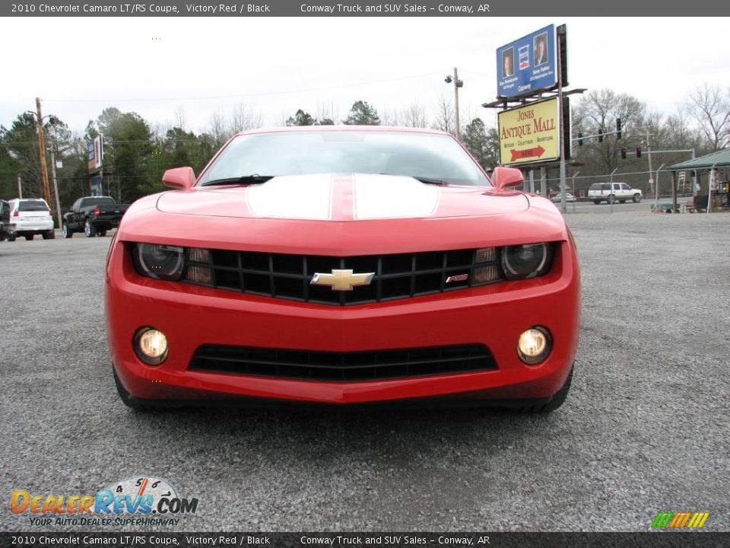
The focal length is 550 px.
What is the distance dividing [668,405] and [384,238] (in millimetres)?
1671

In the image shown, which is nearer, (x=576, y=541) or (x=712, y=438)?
(x=576, y=541)

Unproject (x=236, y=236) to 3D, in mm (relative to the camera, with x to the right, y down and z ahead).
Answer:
(-442, -130, 1899)

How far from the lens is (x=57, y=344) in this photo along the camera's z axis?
3.74 meters

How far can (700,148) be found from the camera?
58.3 meters

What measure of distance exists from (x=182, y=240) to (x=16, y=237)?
95.6 feet

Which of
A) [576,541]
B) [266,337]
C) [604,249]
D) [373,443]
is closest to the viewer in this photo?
[576,541]

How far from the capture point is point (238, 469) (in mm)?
1938

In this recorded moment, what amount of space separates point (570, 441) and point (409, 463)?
679mm

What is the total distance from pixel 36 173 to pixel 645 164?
6716cm

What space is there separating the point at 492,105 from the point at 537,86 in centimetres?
413

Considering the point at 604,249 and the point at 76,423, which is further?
the point at 604,249

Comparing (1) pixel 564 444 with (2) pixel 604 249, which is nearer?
(1) pixel 564 444

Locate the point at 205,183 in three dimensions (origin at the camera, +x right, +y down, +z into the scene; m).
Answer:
(-0.85, -0.48, 2.94)

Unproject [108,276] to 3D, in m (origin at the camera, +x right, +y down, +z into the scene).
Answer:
(-0.95, 0.01, 2.04)

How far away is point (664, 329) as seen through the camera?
3.97m

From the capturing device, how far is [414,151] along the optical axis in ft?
10.6

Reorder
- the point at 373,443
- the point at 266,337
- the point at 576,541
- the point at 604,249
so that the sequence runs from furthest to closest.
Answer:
1. the point at 604,249
2. the point at 373,443
3. the point at 266,337
4. the point at 576,541

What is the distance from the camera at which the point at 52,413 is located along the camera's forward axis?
2.47 m

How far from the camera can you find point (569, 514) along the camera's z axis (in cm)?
168

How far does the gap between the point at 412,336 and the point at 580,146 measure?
6576 centimetres

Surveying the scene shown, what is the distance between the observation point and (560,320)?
1.98 meters

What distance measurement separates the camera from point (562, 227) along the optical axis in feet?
7.00
